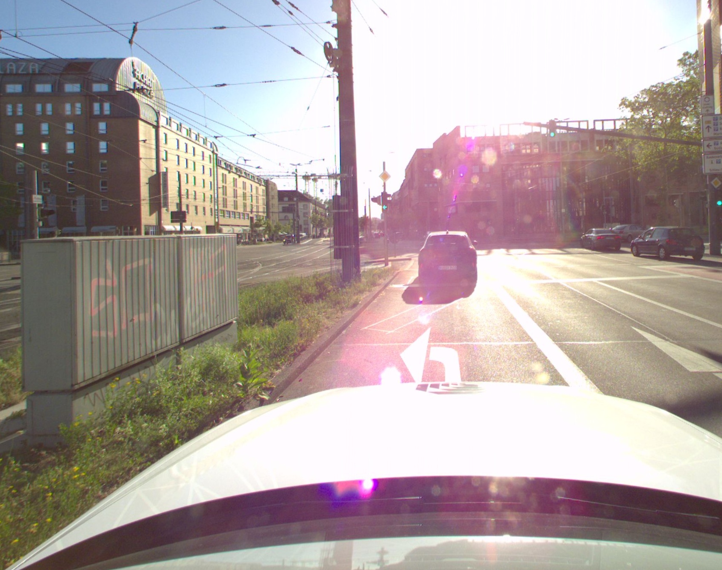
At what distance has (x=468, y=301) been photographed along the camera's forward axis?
8.32 metres

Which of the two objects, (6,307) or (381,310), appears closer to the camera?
(381,310)

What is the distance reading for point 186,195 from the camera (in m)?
81.8

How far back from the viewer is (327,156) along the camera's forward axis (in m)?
22.7

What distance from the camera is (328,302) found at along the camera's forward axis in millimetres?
8810

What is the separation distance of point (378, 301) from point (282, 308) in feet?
6.39

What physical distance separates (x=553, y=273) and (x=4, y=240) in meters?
79.6

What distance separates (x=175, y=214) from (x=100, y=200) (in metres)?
9.28

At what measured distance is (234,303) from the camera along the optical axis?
18.7ft

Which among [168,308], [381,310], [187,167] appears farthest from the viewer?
[187,167]

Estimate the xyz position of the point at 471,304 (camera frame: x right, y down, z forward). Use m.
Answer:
(2.21, 0.39, 8.07)

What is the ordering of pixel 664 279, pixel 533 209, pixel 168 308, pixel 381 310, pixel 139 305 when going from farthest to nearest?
1. pixel 533 209
2. pixel 664 279
3. pixel 381 310
4. pixel 168 308
5. pixel 139 305

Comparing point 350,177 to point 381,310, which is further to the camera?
point 350,177

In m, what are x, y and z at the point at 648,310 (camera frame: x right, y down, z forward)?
(5.12, 0.50, 6.67)

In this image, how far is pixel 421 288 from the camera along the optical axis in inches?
421

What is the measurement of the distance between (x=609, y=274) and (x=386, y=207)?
9620mm

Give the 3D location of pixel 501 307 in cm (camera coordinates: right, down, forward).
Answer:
(271, 45, 766)

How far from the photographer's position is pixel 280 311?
8.09m

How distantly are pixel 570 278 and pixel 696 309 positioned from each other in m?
4.82

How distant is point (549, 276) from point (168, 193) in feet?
243

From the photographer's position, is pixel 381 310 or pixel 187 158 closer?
pixel 381 310

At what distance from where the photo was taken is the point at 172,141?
75.4m

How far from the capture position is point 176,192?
77.5m
